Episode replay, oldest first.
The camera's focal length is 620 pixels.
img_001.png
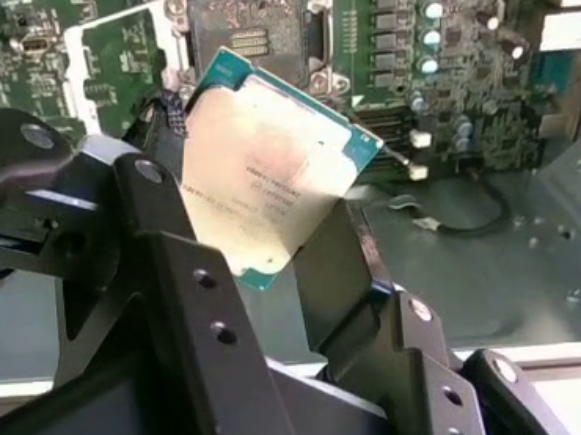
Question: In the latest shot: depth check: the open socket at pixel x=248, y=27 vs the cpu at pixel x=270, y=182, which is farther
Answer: open socket

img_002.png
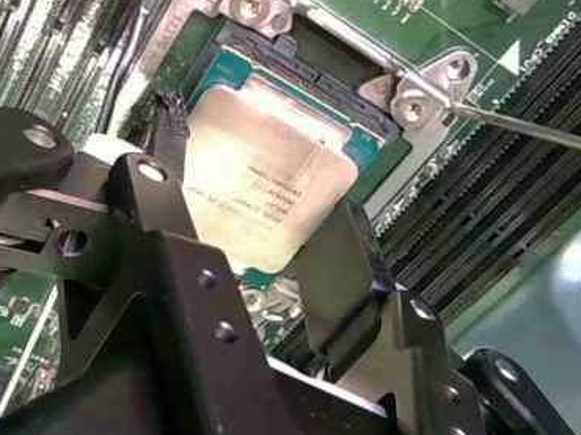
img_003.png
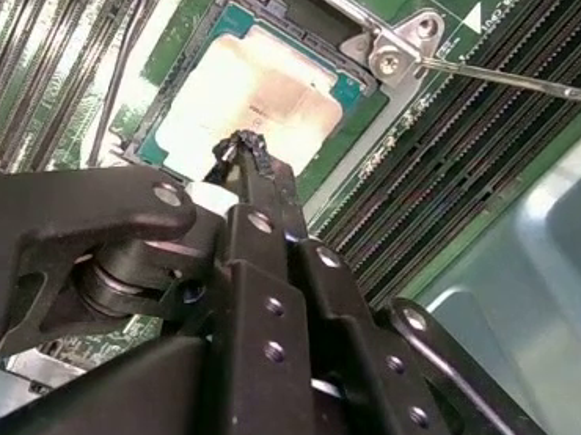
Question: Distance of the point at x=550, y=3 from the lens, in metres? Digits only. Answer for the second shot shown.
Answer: 0.150

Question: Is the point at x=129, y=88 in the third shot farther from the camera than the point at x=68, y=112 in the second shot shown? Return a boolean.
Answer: true

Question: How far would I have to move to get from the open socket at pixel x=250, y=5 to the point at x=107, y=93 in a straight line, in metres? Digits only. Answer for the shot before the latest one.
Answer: 0.040

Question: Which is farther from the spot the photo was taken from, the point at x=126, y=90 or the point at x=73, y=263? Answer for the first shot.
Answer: point at x=126, y=90

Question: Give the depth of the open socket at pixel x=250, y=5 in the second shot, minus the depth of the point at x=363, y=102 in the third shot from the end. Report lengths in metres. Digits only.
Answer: -0.213

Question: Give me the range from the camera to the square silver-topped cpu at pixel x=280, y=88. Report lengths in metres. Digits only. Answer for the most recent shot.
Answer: 0.173

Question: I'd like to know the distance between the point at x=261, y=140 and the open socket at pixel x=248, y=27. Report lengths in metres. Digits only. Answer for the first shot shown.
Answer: 0.188

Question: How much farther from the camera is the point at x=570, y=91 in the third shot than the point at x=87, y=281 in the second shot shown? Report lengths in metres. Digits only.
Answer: 0.025

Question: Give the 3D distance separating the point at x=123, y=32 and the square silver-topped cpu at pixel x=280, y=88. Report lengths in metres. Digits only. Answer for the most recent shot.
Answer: 0.046

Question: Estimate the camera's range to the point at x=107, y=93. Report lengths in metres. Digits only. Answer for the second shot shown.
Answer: 0.147

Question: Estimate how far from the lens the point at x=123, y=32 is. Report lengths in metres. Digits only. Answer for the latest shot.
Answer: 0.166

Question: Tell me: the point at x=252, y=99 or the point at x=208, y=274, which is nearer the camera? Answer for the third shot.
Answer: point at x=208, y=274

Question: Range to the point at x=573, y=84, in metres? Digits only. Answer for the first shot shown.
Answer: 0.334

